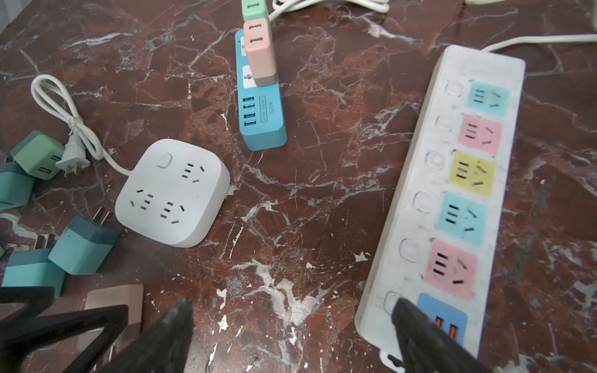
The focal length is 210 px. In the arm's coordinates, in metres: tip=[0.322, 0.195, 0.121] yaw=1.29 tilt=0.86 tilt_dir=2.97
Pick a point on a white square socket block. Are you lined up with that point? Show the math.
White square socket block: at (175, 189)
Where the gripper would land if lowered vertically: (303, 292)
Offset right in the picture ≈ -0.128 m
Offset up in the picture ≈ 0.092 m
Picture right, in the arm's axes = (cos(yaw), sin(yaw)) = (cos(1.29), sin(1.29)) = (0.277, 0.961)
Picture up, in the arm's axes = (-sin(yaw), cos(yaw)) = (-0.961, 0.277)
Move = offset right × picture right + offset up × picture up = -0.128 × (0.277, 0.961) + 0.092 × (-0.961, 0.277) = (-0.124, -0.098) m
Goal = tip + move = (0.322, 0.195) + (-0.124, -0.098) = (0.198, 0.097) m
Length of the move = √((-0.124)² + (-0.098)²) = 0.158 m
Lined up (within 0.02 m)? 0.158 ≥ 0.02, so no
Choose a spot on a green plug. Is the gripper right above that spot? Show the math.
Green plug: at (46, 148)
Where the gripper would land if lowered vertically: (303, 292)
Offset right in the picture ≈ -0.311 m
Offset up in the picture ≈ 0.154 m
Picture right, in the arm's axes = (cos(yaw), sin(yaw)) = (cos(1.29), sin(1.29)) = (0.277, 0.961)
Picture up, in the arm's axes = (-sin(yaw), cos(yaw)) = (-0.961, 0.277)
Move = offset right × picture right + offset up × picture up = -0.311 × (0.277, 0.961) + 0.154 × (-0.961, 0.277) = (-0.234, -0.256) m
Goal = tip + move = (0.322, 0.195) + (-0.234, -0.256) = (0.088, -0.061) m
Length of the move = √((-0.234)² + (-0.256)²) = 0.347 m
Lined up (within 0.02 m)? 0.347 ≥ 0.02, so no
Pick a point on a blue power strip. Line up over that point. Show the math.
Blue power strip: at (262, 125)
Where the gripper would land if lowered vertically: (303, 292)
Offset right in the picture ≈ -0.038 m
Offset up in the picture ≈ 0.158 m
Picture right, in the arm's axes = (cos(yaw), sin(yaw)) = (cos(1.29), sin(1.29)) = (0.277, 0.961)
Picture up, in the arm's axes = (-sin(yaw), cos(yaw)) = (-0.961, 0.277)
Move = offset right × picture right + offset up × picture up = -0.038 × (0.277, 0.961) + 0.158 × (-0.961, 0.277) = (-0.162, 0.007) m
Goal = tip + move = (0.322, 0.195) + (-0.162, 0.007) = (0.160, 0.202) m
Length of the move = √((-0.162)² + 0.007²) = 0.162 m
Already lined up (within 0.02 m)? 0.162 ≥ 0.02, so no
